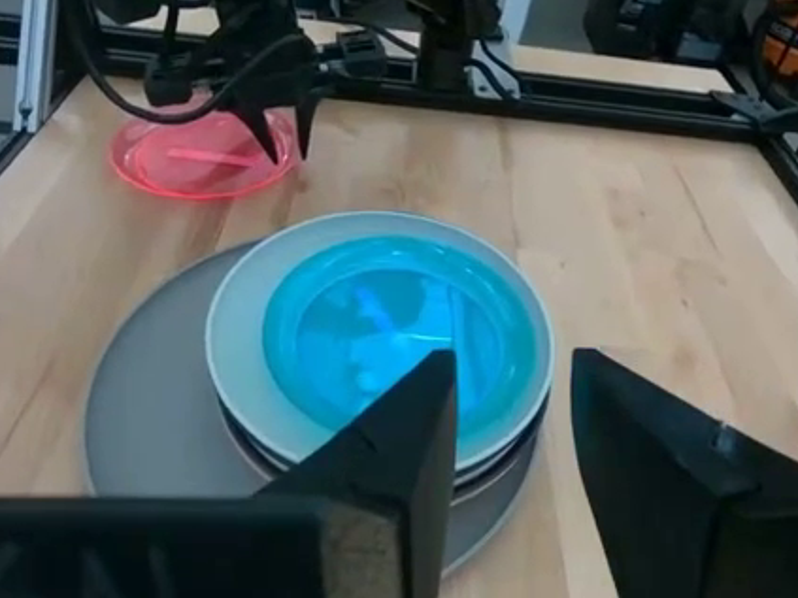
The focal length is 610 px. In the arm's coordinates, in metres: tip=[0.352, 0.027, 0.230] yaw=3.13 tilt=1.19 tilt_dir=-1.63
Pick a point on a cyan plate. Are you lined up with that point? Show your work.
Cyan plate: pixel (383, 332)
Spot straight below the gripper: below the image
Offset right in the image ≈ -0.030 m
Offset up in the image ≈ 0.177 m
Image right, in the arm's axes = (cos(yaw), sin(yaw)) = (cos(3.13), sin(3.13)) = (-1.000, 0.012)
Image up, in the arm's axes = (-sin(yaw), cos(yaw)) = (-0.012, -1.000)
Move = offset right × image right + offset up × image up = -0.030 × (-1.000, 0.012) + 0.177 × (-0.012, -1.000) = (0.028, -0.177) m
Target = tip + move = (0.352, 0.027) + (0.028, -0.177) = (0.380, -0.150) m
Distance to move = √(0.028² + (-0.177)²) = 0.179 m
Lined up (within 0.02 m)? 0.179 ≥ 0.02, so no
